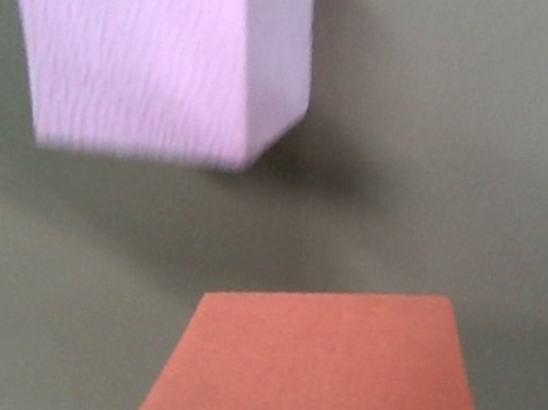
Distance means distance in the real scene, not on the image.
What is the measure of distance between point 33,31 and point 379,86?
0.337 ft

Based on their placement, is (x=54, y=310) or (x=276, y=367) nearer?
(x=276, y=367)

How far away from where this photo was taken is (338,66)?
0.219 metres

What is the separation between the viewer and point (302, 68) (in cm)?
21.5

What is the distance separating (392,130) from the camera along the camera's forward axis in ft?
0.724

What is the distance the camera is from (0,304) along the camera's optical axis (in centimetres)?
30.0

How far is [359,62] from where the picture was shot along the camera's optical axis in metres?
0.216

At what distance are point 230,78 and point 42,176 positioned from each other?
0.132 metres

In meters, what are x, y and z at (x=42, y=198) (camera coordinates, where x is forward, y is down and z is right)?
(0.273, -0.002, -0.089)

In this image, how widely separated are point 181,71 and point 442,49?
3.39 inches

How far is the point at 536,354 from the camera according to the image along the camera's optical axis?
0.766 ft

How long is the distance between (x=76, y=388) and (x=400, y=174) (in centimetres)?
17.7

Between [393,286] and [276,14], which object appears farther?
[393,286]

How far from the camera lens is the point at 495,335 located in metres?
0.236

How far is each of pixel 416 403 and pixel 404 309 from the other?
3.9 centimetres

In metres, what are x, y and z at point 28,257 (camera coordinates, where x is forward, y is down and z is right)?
(0.286, 0.022, -0.099)

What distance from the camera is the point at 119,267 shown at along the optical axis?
0.275 meters

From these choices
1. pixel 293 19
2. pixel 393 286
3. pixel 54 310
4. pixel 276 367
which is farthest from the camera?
pixel 54 310

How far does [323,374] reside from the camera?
0.410 ft

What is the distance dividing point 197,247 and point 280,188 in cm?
4.3

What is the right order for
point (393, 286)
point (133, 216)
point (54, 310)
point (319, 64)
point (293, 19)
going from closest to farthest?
point (293, 19)
point (319, 64)
point (393, 286)
point (133, 216)
point (54, 310)

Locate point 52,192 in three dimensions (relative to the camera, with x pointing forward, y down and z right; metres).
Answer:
(0.271, -0.005, -0.084)

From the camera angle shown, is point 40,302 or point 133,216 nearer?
point 133,216
